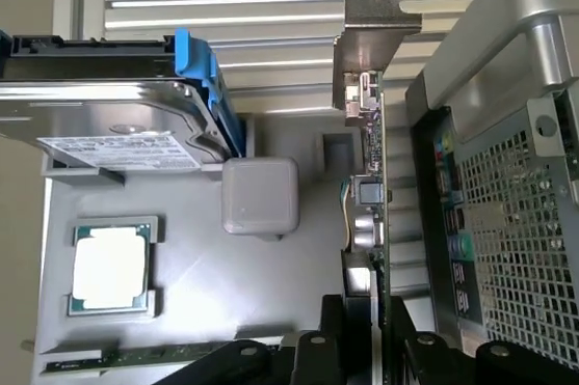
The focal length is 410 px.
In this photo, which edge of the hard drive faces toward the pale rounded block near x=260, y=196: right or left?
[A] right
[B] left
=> A
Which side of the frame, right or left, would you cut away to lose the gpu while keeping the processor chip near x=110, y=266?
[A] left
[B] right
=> B
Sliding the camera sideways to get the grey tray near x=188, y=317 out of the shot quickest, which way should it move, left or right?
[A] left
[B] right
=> B
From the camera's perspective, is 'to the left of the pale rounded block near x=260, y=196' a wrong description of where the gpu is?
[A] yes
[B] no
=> A
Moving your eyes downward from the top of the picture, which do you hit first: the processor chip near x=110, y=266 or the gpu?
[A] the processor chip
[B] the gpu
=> B
